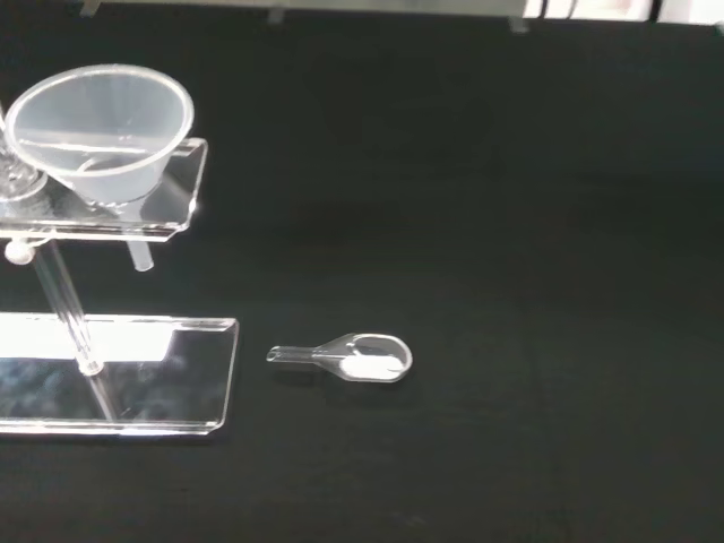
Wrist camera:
1. Estimate the distance from the camera to the funnel at [101, 130]. In millimeters, please. Tell me briefly.
About 375 mm from the camera.
2. Depth-wise, the stand at [114, 373] or point [342, 54]: which comes first? Answer in a sentence.
The stand at [114, 373] is closer.
3. What is the depth value of point [661, 43]? In millimeters, please. Tell me briefly.
Estimated at 877 mm.
